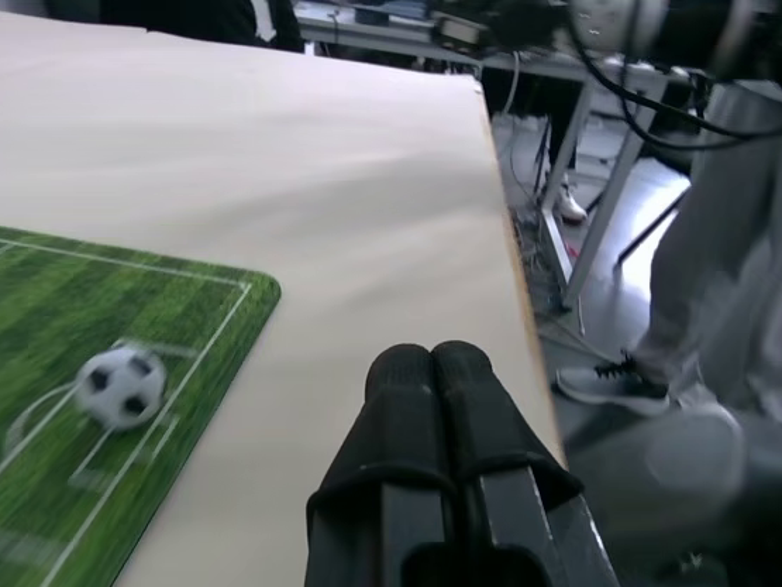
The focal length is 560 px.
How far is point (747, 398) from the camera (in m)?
0.97
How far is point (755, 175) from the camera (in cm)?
89.8
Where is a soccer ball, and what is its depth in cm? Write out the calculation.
Location: (120, 384)
Edge pixels: (90, 359), (156, 410)
Span in the image = sqrt((156 - 90)^2 + (410 - 359)^2) = 83 px
True span ≈ 2.3 cm
Distance = focal length * true span / span in the image = 560 * 2.3 / 83 = 15.5 cm
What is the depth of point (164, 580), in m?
0.12
